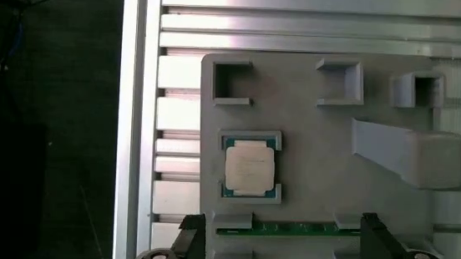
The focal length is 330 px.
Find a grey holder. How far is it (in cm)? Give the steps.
Location: (428, 159)
Opposite edges: (403, 179), (410, 130)
Size in pixels = sqrt((410 - 403)**2 + (179 - 130)**2) = 49 px
Real size ~ 2.7 cm
Depth = focal length * real size / size in pixels = 330 * 2.7 / 49 = 18.2 cm
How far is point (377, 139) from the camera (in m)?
0.245
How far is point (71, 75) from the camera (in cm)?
116.5
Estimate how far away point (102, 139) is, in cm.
115.3
